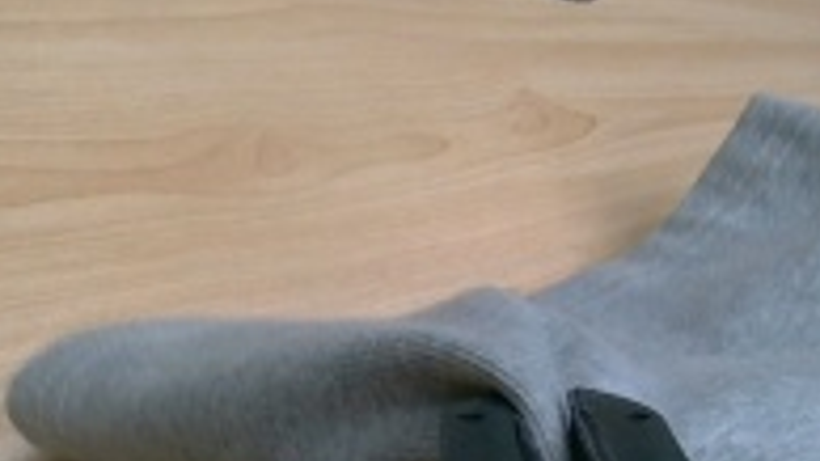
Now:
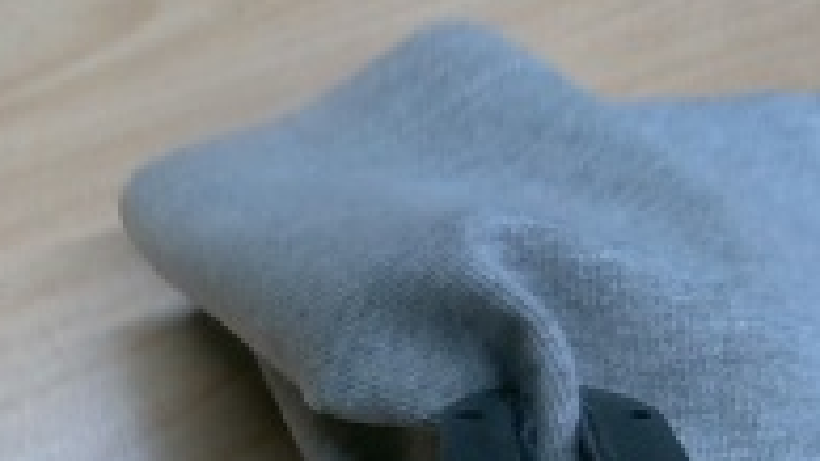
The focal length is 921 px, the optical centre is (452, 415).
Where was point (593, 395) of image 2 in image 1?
moved
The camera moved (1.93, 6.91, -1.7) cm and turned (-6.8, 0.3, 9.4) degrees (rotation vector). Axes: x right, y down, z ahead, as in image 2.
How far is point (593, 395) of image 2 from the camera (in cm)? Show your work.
In image 1: it moved, so can't triangulate
Depth by eye: about 10.5 cm
